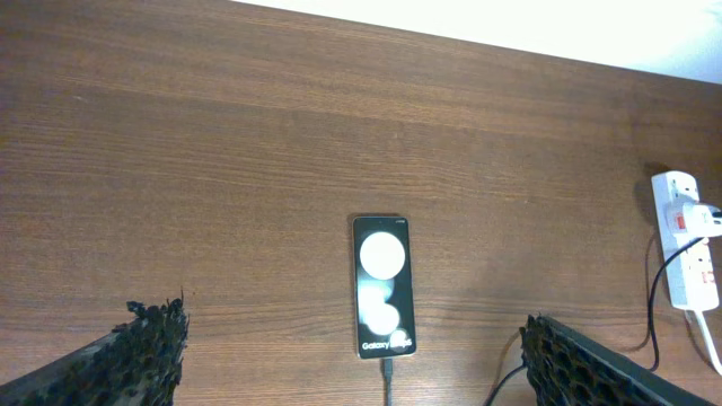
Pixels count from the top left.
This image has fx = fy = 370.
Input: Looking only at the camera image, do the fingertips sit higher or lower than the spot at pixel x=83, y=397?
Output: The fingertips are higher in the camera image.
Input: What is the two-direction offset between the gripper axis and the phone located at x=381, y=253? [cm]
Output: The sideways and vertical offset from the gripper's axis to the phone located at x=381, y=253 is 2.5 centimeters right and 18.0 centimeters down.
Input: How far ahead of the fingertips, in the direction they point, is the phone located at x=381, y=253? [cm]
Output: 30.6 centimeters along the approach axis.
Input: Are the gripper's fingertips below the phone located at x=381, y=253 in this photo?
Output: Yes.
